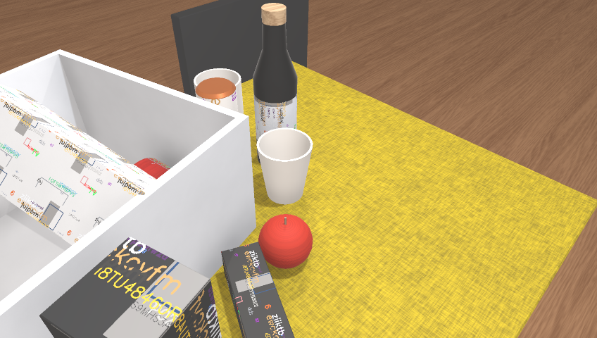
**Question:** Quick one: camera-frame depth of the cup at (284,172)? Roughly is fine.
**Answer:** Around 0.54 m

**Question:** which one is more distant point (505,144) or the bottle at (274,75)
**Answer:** Point (505,144)

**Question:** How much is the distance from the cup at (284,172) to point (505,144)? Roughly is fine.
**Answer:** Around 1.84 m

